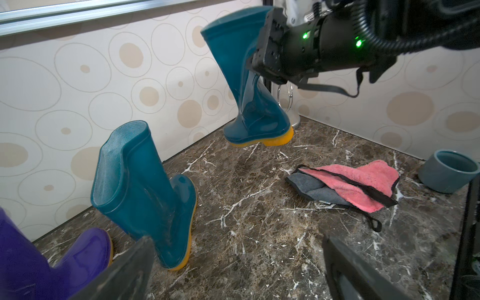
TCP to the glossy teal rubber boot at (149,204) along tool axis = 12.3 cm
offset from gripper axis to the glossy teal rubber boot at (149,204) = Left: 13.0 cm, down: 9.0 cm
